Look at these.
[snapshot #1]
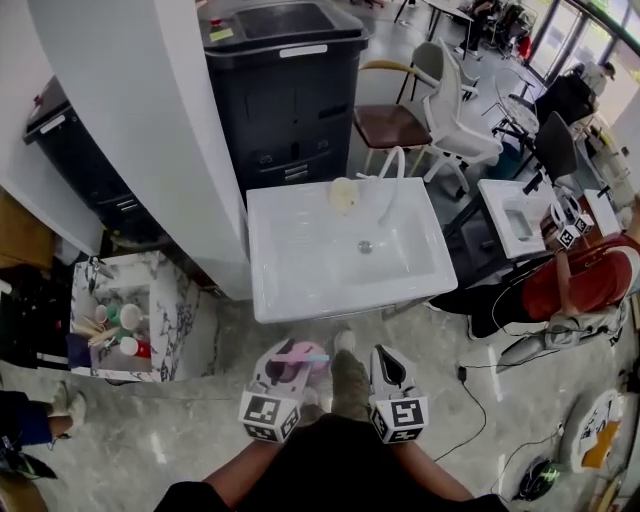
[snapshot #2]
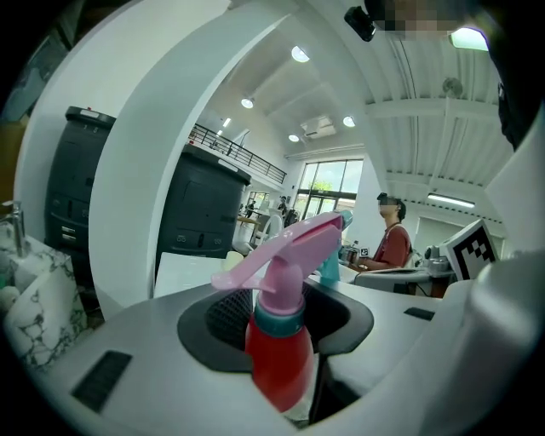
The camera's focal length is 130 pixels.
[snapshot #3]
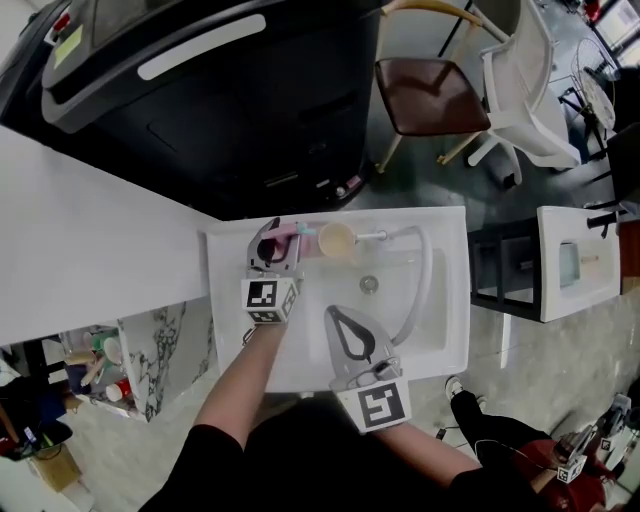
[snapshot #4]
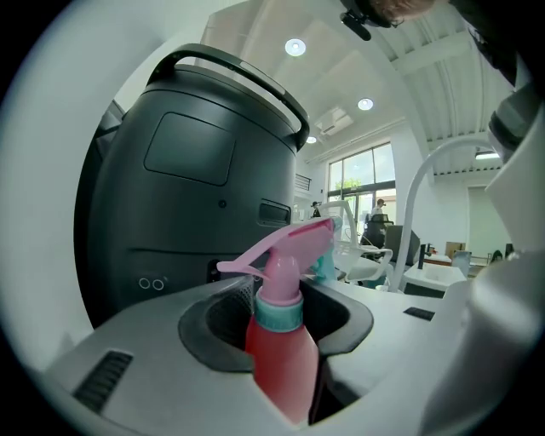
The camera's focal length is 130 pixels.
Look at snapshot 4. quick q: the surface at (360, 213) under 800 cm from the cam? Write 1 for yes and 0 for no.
1

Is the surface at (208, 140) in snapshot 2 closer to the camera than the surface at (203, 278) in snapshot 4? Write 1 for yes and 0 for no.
0

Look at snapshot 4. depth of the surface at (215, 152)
22 cm

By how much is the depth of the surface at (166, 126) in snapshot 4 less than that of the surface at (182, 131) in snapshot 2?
14 cm

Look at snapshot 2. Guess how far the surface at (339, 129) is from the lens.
477 cm

